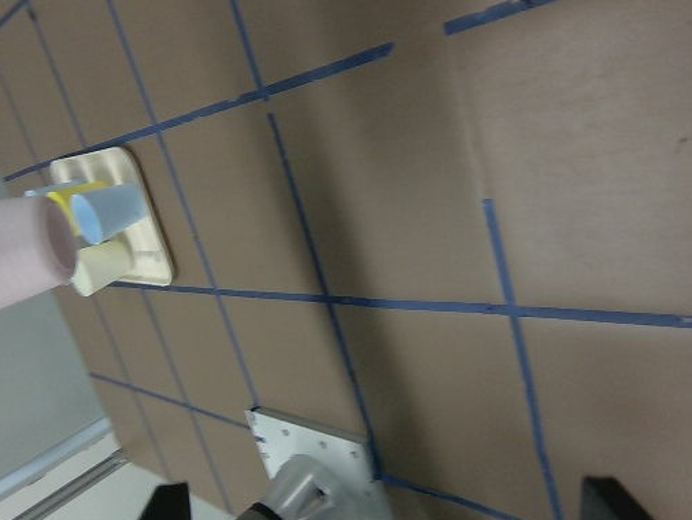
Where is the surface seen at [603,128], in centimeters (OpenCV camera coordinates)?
(17.5, -8.9, 43.1)

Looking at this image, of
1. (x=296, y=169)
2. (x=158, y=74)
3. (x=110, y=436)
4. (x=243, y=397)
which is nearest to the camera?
(x=296, y=169)

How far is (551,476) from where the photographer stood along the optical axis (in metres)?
0.60

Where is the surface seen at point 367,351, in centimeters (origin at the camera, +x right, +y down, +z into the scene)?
(2.5, 10.4, 71.5)

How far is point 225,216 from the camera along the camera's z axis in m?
0.81

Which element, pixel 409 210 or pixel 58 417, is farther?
pixel 58 417

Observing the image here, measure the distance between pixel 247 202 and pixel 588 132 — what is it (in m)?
0.43

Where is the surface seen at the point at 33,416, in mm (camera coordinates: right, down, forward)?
(-940, 470, 1894)

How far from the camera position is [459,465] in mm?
685

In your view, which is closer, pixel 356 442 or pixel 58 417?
pixel 356 442

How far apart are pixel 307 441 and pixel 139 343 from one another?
1.606ft

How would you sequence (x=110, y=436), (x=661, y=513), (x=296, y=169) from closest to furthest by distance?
(x=661, y=513) < (x=296, y=169) < (x=110, y=436)

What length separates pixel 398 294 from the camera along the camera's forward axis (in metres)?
0.64

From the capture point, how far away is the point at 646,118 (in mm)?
409

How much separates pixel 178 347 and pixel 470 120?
741 millimetres

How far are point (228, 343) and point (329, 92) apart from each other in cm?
47.8

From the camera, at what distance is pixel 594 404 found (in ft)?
1.74

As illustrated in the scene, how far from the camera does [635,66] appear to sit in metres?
0.40

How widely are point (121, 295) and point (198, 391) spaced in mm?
236

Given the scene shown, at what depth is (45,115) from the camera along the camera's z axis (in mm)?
1069

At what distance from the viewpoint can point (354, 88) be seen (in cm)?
56.9

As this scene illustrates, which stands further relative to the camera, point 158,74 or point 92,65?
point 92,65

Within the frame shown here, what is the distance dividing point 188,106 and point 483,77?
414 mm
